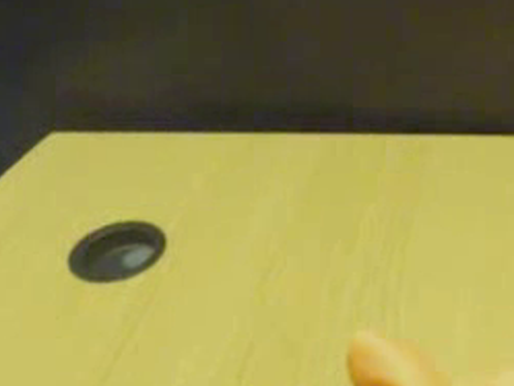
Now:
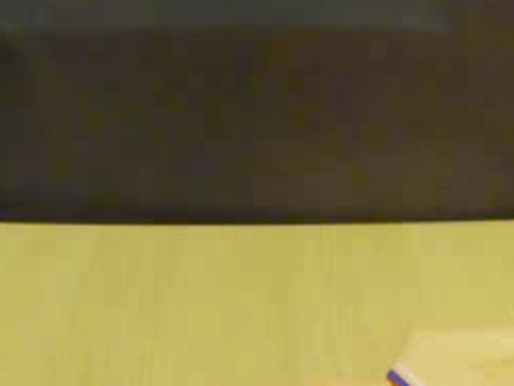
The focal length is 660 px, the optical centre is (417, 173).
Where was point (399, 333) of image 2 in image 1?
out of view
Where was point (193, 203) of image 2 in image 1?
[448, 108]
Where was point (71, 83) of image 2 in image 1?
out of view
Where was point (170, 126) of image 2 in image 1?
[424, 10]
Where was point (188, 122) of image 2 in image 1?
[448, 5]
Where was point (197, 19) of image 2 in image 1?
out of view
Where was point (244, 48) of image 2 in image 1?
out of view
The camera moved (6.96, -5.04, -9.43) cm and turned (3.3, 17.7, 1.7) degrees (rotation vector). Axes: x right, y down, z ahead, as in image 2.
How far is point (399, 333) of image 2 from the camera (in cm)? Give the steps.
Same point in image 1: out of view, so can't triangulate
Estimated depth ≈ 42.8 cm
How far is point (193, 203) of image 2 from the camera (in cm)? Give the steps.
Same point in image 1: (448, 108)
Lens distortion: too large to triangulate
Estimated depth ≈ 52.1 cm
